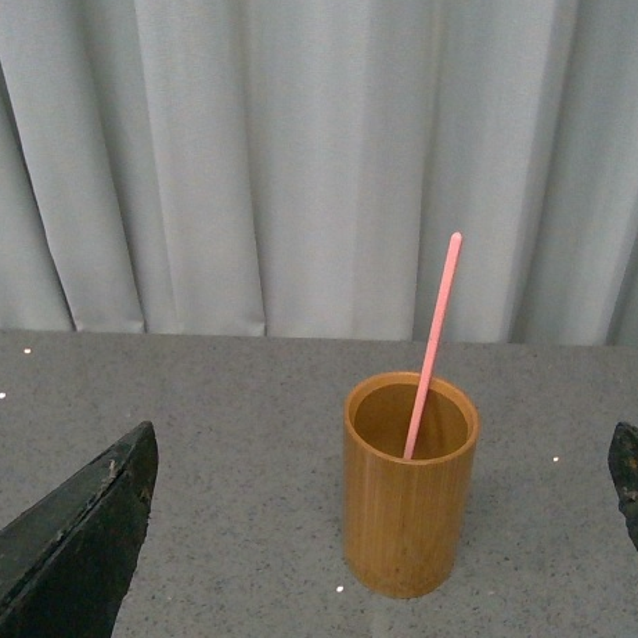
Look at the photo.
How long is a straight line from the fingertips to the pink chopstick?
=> The fingertips are 0.267 m from the pink chopstick.
